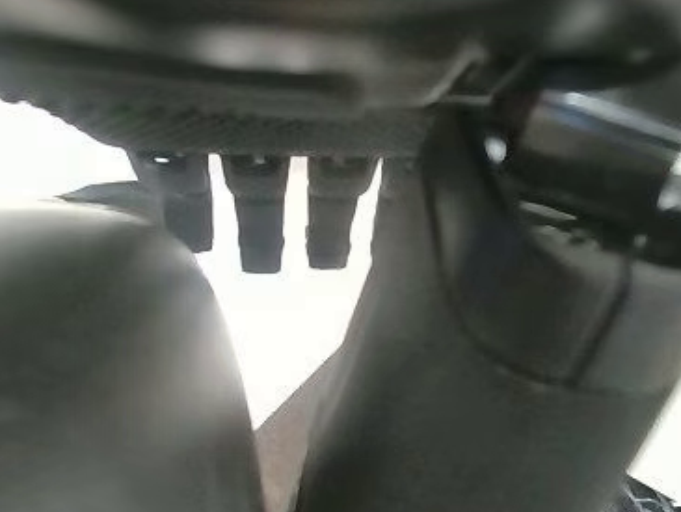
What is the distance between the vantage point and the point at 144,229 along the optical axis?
0.096 m

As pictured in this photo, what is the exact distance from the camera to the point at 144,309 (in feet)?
0.262

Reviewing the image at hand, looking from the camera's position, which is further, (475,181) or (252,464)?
(252,464)

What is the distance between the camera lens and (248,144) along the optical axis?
0.253 feet

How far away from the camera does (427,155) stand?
0.059 meters

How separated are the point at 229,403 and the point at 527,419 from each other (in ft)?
0.144

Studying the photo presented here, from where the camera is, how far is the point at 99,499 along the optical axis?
6.6cm

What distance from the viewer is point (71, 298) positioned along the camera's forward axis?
0.075 m

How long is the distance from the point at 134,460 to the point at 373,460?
0.089ft

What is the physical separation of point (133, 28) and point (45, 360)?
0.038m

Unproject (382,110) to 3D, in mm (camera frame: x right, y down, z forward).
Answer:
(4, -15, 63)

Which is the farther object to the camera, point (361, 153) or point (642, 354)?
point (361, 153)

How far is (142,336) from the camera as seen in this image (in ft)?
0.248

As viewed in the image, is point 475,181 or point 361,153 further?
point 361,153

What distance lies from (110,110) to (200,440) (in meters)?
0.043

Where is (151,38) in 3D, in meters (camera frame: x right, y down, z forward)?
(-0.018, -0.021, 0.058)

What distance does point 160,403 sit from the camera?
70 millimetres

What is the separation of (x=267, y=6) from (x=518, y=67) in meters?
0.024

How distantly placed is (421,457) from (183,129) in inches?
1.96

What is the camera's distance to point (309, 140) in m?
0.074

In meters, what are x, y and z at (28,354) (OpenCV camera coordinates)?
(-0.036, 0.012, 0.065)
